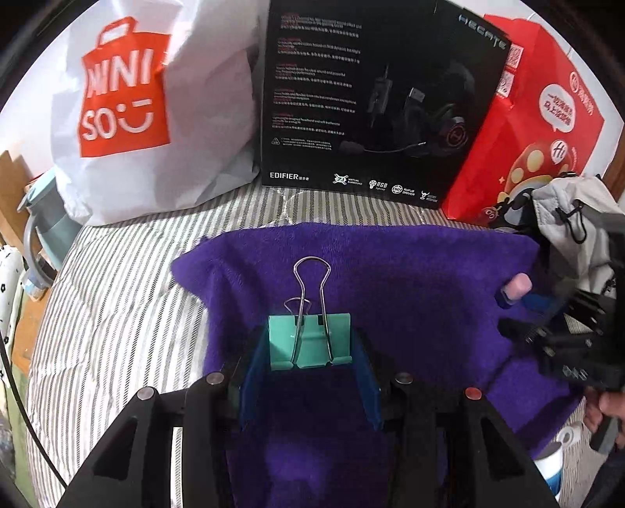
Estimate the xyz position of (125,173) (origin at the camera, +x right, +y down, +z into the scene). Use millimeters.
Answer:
(-143, -76, 135)

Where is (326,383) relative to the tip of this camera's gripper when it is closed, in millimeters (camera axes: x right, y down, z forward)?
(11, 33, 4)

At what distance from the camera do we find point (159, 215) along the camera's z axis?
207 millimetres

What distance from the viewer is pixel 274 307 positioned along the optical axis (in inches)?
6.11

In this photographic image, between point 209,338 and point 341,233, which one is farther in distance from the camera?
point 341,233

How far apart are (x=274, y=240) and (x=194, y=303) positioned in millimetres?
76

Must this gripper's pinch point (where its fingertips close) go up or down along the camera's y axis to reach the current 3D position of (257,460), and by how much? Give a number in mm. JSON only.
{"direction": "down", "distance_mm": 65}

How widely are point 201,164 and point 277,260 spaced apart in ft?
0.352

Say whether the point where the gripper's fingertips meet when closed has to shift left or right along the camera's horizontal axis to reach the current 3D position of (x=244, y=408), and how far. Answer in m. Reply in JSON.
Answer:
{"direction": "left", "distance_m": 0.020}

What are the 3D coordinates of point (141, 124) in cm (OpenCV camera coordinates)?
(-10.9, -9.6, 10.6)

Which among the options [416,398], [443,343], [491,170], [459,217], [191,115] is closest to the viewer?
[416,398]

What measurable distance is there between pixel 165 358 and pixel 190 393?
0.098m

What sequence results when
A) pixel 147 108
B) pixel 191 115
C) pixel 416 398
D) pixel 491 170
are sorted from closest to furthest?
pixel 416 398
pixel 147 108
pixel 191 115
pixel 491 170

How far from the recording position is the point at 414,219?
242 mm

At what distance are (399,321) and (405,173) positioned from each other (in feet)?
0.502

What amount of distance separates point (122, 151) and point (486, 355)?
326 millimetres

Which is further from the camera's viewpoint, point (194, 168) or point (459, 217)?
point (459, 217)

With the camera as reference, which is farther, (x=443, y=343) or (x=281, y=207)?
(x=281, y=207)

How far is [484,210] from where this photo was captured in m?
0.223

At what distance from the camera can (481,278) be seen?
19.6 cm

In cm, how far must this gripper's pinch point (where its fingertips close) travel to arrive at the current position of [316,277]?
4.9

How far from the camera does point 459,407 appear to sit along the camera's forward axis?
0.058 meters

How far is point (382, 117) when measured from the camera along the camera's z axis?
0.173m

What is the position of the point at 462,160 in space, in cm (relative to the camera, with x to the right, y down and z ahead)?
(16.2, -11.8, 19.6)

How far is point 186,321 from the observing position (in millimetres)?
154

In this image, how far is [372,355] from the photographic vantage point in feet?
0.279

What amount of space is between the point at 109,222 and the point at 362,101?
271 mm
